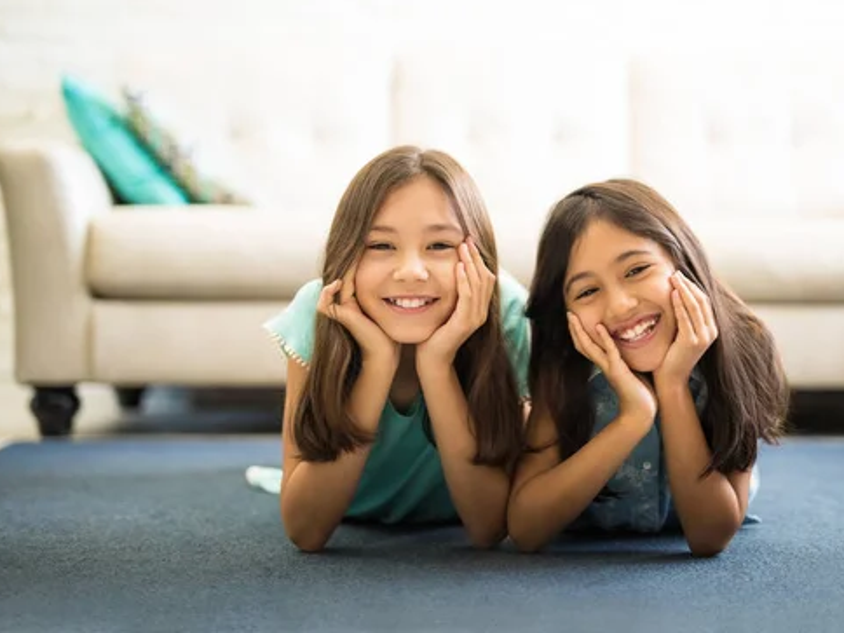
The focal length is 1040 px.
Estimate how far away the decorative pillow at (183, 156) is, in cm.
249.4
